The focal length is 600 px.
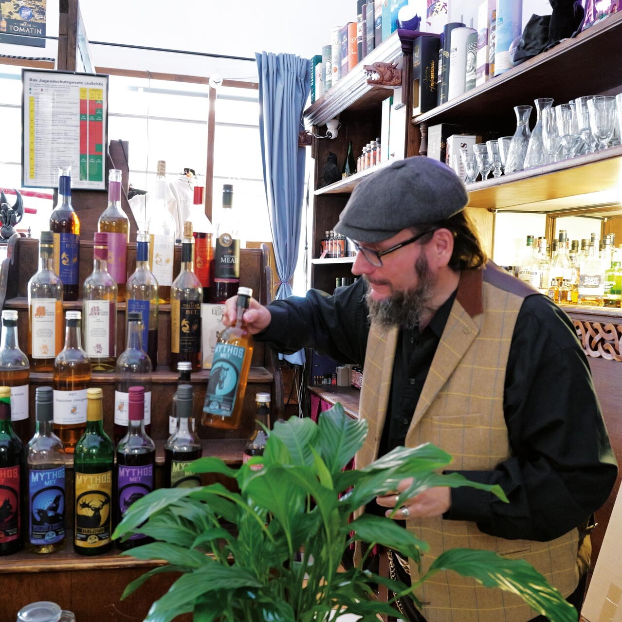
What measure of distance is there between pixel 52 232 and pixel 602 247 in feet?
5.47

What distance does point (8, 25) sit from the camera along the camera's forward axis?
2314 mm

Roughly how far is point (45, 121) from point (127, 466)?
1.32m

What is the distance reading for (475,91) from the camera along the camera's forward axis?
2.10 m

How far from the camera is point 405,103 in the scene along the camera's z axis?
270cm

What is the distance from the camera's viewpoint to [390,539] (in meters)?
0.58

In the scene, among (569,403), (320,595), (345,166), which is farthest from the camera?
(345,166)

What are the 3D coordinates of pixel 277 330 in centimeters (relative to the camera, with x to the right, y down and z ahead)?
(-9, 5, 154)

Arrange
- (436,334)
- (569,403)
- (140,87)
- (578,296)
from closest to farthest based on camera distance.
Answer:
(569,403), (436,334), (578,296), (140,87)

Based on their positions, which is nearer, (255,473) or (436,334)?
(255,473)

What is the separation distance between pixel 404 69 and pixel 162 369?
1850 mm

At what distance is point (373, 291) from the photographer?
139 centimetres

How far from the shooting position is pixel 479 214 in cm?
243

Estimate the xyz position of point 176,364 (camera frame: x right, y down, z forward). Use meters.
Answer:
(-0.36, 0.14, 1.62)

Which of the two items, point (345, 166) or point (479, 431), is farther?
point (345, 166)

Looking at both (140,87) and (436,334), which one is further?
(140,87)

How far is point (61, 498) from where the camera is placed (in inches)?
51.1

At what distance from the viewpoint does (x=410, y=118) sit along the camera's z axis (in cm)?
267

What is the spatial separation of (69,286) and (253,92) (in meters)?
4.44

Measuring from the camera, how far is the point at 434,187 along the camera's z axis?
3.94 feet

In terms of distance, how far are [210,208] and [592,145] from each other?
4.26 metres

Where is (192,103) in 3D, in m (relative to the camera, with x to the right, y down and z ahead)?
(-1.11, -1.93, 5.57)

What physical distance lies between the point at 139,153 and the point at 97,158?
12.0ft
